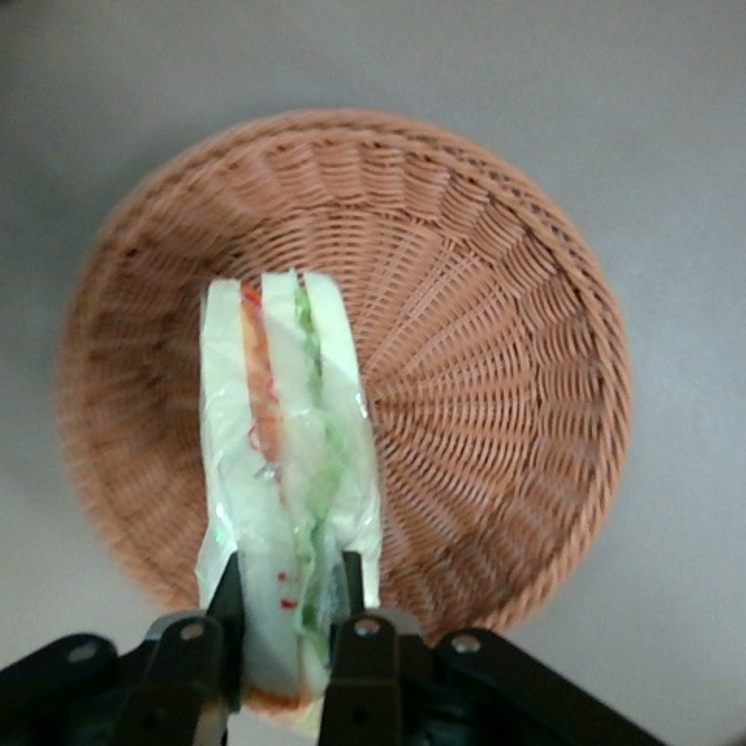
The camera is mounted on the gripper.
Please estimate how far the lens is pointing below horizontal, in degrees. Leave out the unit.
78
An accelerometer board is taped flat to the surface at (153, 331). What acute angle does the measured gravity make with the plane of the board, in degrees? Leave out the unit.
39
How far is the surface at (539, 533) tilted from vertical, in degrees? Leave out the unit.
30
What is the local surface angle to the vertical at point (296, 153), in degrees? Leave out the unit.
40
